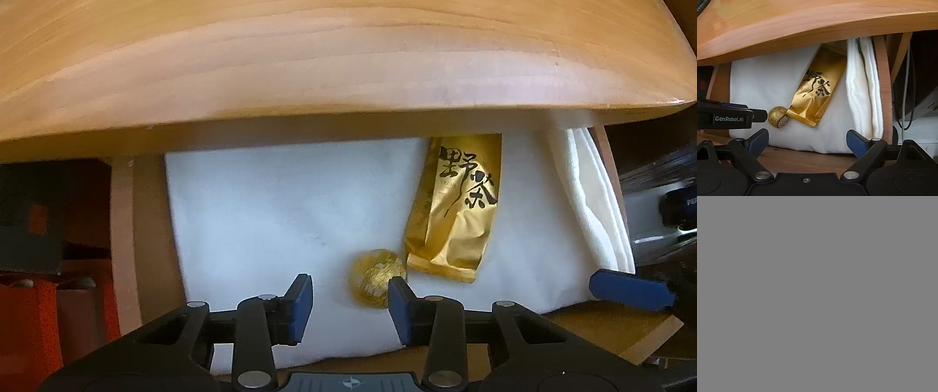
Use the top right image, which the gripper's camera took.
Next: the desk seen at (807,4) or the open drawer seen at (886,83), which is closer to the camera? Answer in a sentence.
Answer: The nearer one is the desk.
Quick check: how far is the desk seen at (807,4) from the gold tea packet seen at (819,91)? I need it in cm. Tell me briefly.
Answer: roughly 13.7cm
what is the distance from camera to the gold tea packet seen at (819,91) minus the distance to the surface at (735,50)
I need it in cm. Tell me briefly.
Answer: 9.3cm more distance.
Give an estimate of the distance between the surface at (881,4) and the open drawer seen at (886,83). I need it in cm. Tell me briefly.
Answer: About 9.0cm apart.
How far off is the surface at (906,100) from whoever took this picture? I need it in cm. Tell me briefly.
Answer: Somewhere near 34.0cm.
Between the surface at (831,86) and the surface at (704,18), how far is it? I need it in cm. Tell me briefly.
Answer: 27.6cm
